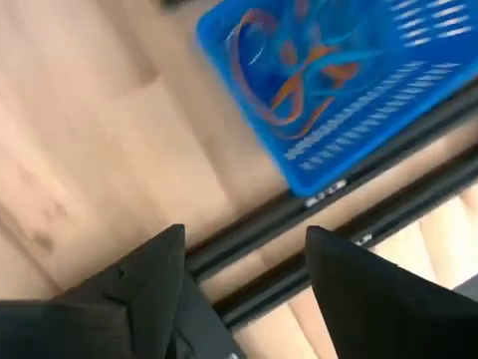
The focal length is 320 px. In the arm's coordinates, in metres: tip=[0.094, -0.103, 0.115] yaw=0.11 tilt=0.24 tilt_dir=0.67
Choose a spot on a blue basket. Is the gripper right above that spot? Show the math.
Blue basket: at (423, 85)
Spot straight below the gripper: (200, 166)
Gap right in the picture ≈ 0.143 m
Gap up in the picture ≈ 0.058 m
Picture right, in the arm's axes = (cos(yaw), sin(yaw)) = (cos(0.11), sin(0.11)) = (0.994, 0.110)
Picture up, in the arm's axes = (-sin(yaw), cos(yaw)) = (-0.110, 0.994)
Move = gap right × picture right + gap up × picture up = 0.143 × (0.994, 0.110) + 0.058 × (-0.110, 0.994) = (0.136, 0.073) m
New position = tip + move = (0.094, -0.103) + (0.136, 0.073) = (0.230, -0.030) m
Distance to move = √(0.136² + 0.073²) = 0.154 m
Lined up (within 0.02 m)? 0.154 ≥ 0.02, so no
